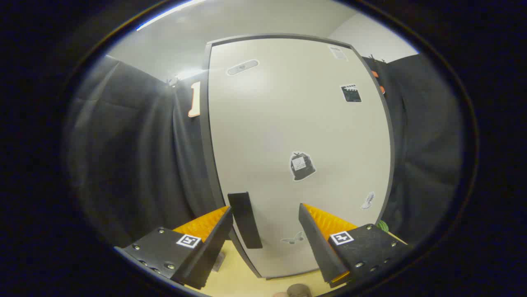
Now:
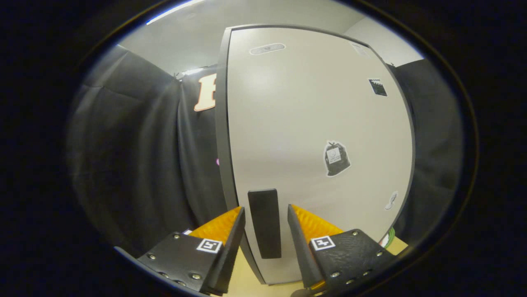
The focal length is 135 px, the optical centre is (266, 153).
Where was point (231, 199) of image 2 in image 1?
[219, 200]
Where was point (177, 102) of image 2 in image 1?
[171, 108]
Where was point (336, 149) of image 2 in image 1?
[300, 158]
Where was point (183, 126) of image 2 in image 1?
[178, 131]
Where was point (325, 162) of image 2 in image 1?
[291, 169]
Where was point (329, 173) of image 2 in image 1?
[295, 178]
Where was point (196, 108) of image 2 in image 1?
[190, 114]
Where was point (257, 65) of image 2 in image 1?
[232, 87]
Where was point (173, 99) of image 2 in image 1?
[167, 106]
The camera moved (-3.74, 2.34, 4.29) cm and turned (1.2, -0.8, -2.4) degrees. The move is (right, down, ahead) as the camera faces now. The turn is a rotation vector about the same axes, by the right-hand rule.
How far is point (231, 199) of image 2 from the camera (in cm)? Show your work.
Match in image 1: (219, 200)
Lens distortion: too large to triangulate
Estimated depth: about 16.3 cm
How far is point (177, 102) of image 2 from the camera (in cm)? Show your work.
Match in image 1: (171, 108)
Lens distortion: too large to triangulate
Estimated depth: about 67.6 cm
